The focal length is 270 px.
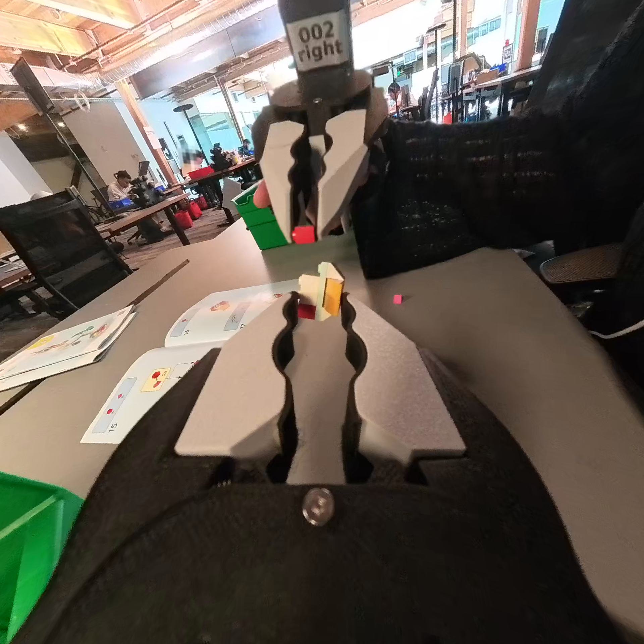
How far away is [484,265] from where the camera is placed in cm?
29.6

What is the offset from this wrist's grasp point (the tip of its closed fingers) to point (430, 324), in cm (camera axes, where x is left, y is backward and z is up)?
(-9.7, -9.1, -1.8)

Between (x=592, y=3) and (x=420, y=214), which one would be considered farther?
(x=592, y=3)

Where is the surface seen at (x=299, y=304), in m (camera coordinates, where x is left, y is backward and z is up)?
(0.012, -0.148, 0.010)

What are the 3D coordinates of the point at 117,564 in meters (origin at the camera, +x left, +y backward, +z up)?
(0.033, -0.044, -0.039)

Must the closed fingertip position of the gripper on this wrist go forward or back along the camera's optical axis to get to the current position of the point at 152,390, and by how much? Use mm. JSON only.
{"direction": "forward", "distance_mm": 105}

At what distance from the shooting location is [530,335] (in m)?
0.205

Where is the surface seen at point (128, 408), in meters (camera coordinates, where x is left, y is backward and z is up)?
(0.179, -0.250, -0.080)

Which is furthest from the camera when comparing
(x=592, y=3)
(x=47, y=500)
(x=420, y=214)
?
(x=592, y=3)

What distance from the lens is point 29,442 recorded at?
25.9 centimetres

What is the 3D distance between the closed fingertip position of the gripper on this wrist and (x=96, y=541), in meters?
0.124

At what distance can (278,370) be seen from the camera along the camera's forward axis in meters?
0.085

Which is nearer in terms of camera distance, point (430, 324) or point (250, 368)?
point (250, 368)

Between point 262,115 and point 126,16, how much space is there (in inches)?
282.99

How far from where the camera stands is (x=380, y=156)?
0.247 meters

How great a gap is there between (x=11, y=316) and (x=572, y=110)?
5.267 m

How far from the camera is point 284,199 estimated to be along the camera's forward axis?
0.144 meters

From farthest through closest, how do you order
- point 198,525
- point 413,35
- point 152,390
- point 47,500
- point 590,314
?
point 413,35 → point 152,390 → point 590,314 → point 47,500 → point 198,525

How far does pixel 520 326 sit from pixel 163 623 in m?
0.255

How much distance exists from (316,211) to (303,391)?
0.461 ft

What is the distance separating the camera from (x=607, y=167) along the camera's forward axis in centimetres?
21.7

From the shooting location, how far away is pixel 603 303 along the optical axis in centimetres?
19.6

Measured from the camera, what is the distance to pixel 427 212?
294mm

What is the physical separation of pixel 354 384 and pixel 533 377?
16.1 centimetres

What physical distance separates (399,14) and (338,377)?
7.149 meters

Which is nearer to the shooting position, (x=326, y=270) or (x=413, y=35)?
(x=326, y=270)

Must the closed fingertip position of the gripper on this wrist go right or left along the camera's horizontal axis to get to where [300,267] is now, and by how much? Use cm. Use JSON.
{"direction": "left", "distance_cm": 3.4}
